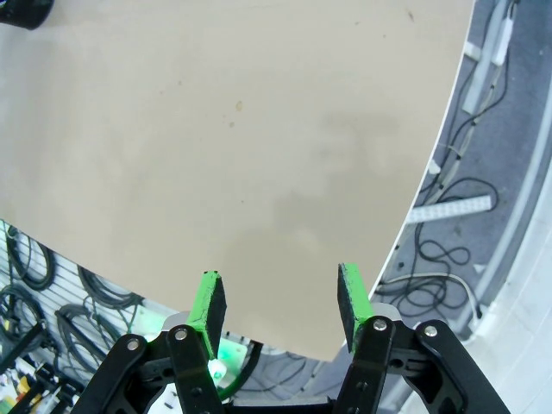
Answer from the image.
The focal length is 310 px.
the point at (84, 39) depth value	32.7 centimetres
the point at (34, 247) vs the point at (442, 215) nearer camera	The point at (34, 247)
camera-to-point at (253, 91) distance	32.9 centimetres
which nearer the point at (63, 391) vs the point at (194, 354)	The point at (194, 354)
the point at (511, 86) distance from lens	104.1 centimetres
the point at (194, 354)–the point at (34, 247) distance	74.6 centimetres
